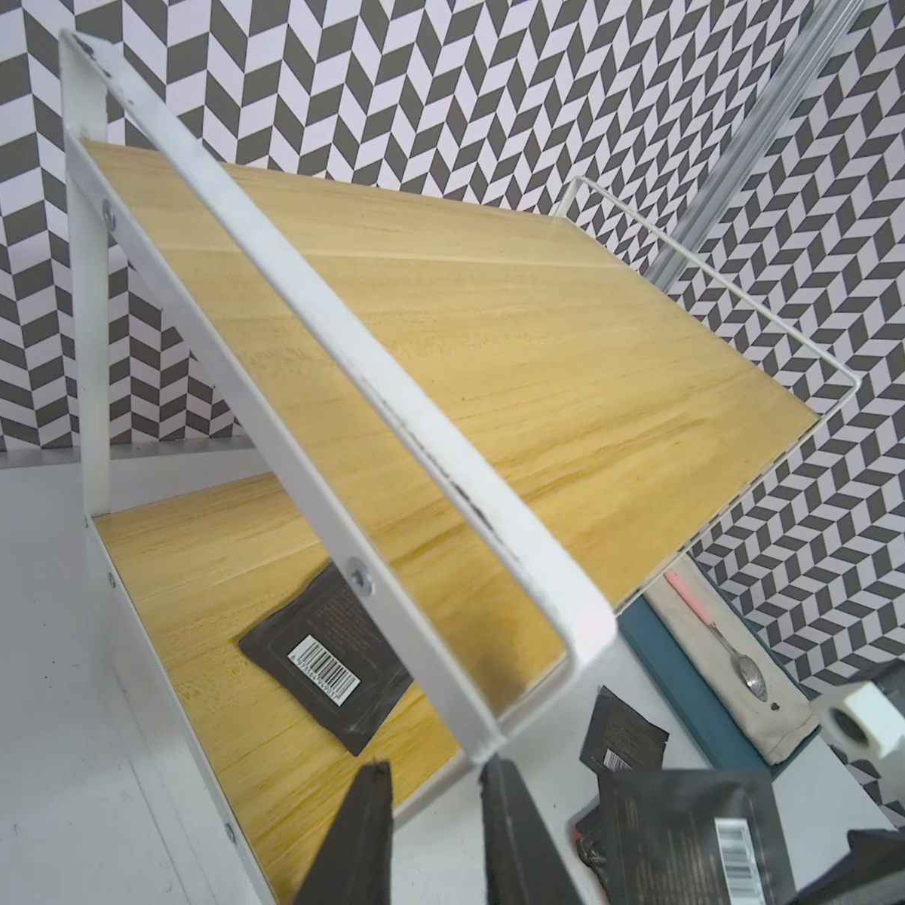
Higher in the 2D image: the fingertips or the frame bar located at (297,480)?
the frame bar located at (297,480)

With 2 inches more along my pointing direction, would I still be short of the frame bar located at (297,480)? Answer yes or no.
no

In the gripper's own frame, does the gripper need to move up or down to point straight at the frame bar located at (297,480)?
up

